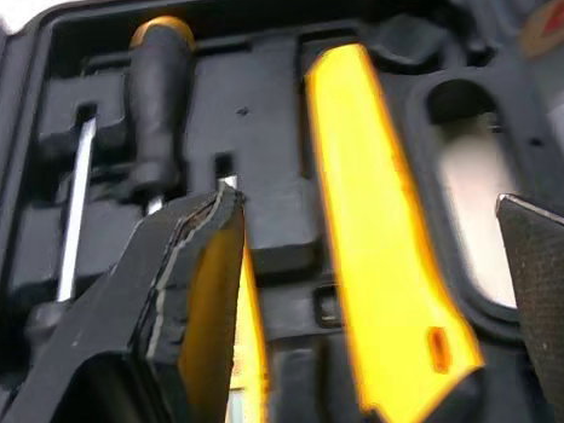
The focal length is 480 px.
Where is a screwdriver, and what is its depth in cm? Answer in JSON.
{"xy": [162, 42], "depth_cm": 18.7}
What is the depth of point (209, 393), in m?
0.069
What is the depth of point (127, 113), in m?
0.180
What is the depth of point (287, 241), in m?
0.149
